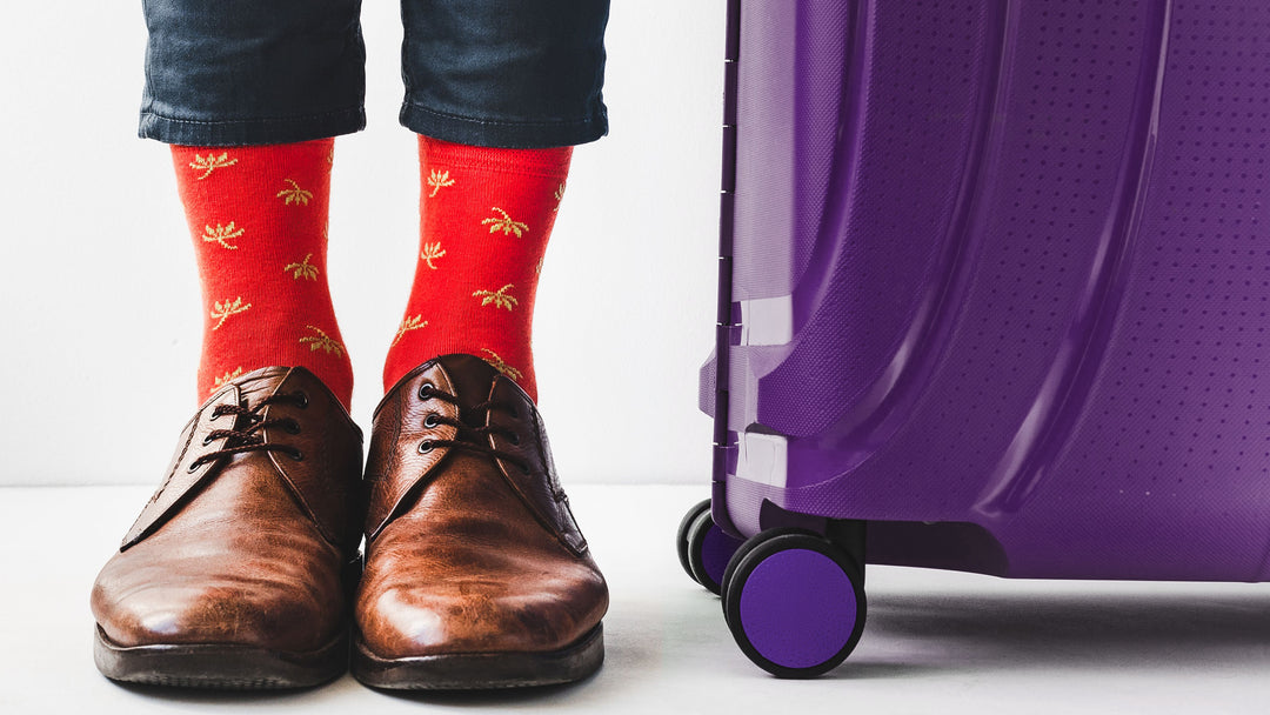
Operator: Width across the suitcase wheel at pixel (794, 602), please. Give it in inches.
Robot: Roughly 2.5 in.
Operator: For a 9 in opening, is the brown leather shoe at pixel (470, 543) narrow enough? (Y/N)
Robot: Y.
Operator: ok so the jeans hem at pixel (249, 129) and the shoe sole at pixel (220, 665), which one is further away from the camera in this shot
Robot: The jeans hem.
Operator: What is the distance between the suitcase wheel at pixel (794, 602) and the jeans hem at pixel (249, 129), measured point to point? Give it in inches.
Robot: Roughly 13.9 in.
